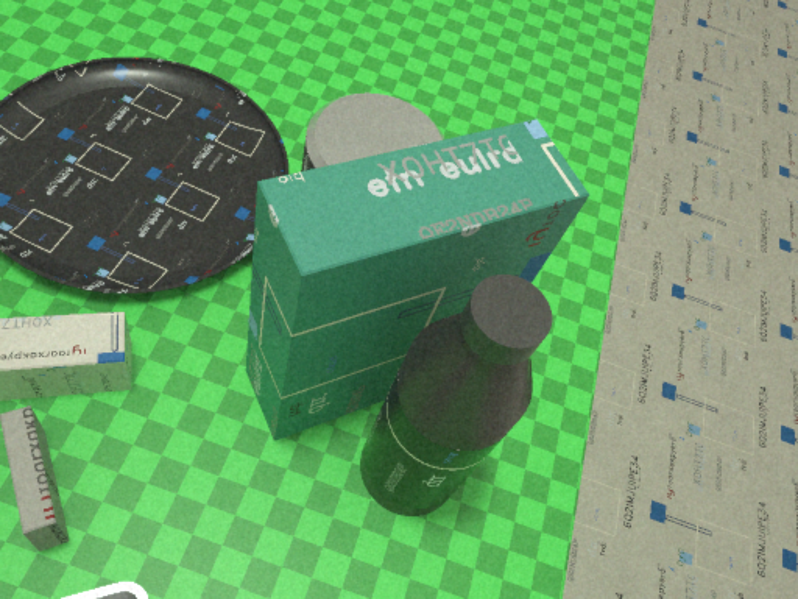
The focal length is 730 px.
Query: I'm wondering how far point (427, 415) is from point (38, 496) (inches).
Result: 7
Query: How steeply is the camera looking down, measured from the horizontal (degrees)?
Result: 56
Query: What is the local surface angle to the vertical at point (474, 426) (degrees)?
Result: 22
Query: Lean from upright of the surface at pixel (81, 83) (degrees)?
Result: 66
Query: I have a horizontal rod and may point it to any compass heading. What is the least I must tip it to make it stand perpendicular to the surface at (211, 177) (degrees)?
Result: 90
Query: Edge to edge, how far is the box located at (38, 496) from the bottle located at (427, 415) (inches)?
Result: 6
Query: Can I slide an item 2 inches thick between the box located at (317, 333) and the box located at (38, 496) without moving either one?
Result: yes
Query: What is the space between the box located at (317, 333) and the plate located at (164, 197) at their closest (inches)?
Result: 2
